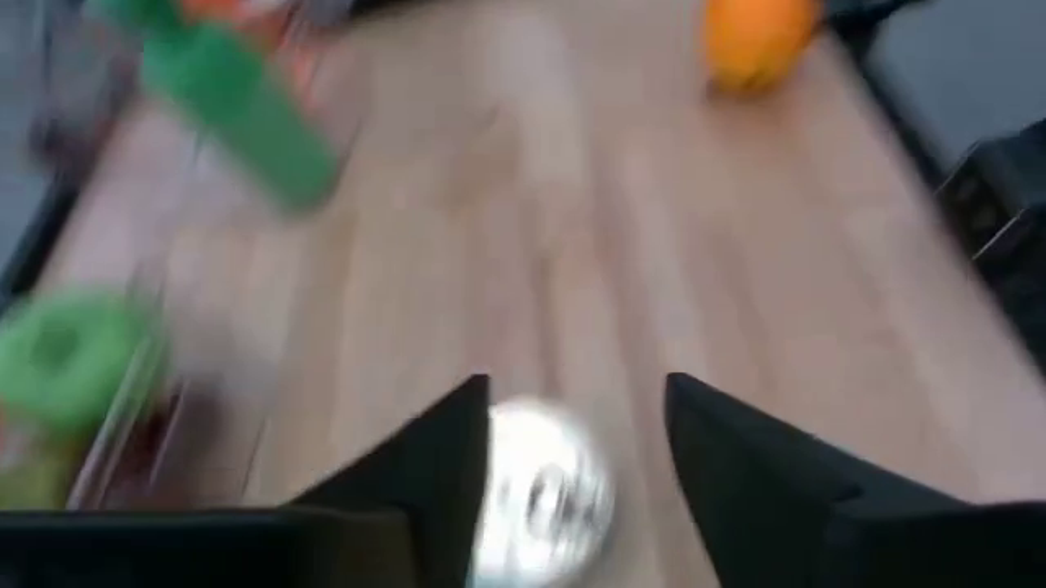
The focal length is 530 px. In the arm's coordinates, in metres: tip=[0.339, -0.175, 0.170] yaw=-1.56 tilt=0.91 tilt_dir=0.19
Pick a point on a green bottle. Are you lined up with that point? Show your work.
Green bottle: at (205, 71)
Where the gripper would land if it went straight down: (629, 524)
Error right in the picture ≈ -0.247 m
Error up in the picture ≈ 0.270 m
Picture right, in the arm's axes = (cos(yaw), sin(yaw)) = (cos(-1.56), sin(-1.56)) = (0.011, -1.000)
Picture up, in the arm's axes = (-sin(yaw), cos(yaw)) = (1.000, 0.011)
Move = error right · picture right + error up · picture up = -0.247 · (0.011, -1.000) + 0.270 · (1.000, 0.011) = (0.267, 0.250) m
New position = tip + move = (0.339, -0.175) + (0.267, 0.250) = (0.606, 0.075) m
Length of the move = √(0.267² + 0.250²) = 0.366 m
Lined up (within 0.02 m)? 0.366 ≥ 0.02, so no
